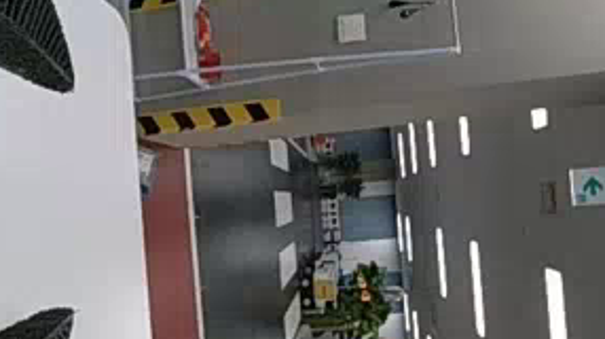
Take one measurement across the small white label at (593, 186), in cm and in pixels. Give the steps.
Real size ≈ 23.1 cm
Edge pixels: (591, 167), (595, 205)
Size in the image = √((595 − 591)² + (205 − 167)²) = 38 px
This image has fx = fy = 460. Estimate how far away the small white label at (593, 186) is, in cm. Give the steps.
Distance = focal length × real size / size in the image = 460 × 23.1 / 38 = 279.6 cm
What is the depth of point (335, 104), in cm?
216.2
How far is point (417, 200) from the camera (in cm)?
930.9
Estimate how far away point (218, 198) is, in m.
3.979
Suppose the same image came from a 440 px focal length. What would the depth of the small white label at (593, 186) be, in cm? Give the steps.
Distance = focal length × real size / size in the image = 440 × 23.1 / 38 = 267.5 cm
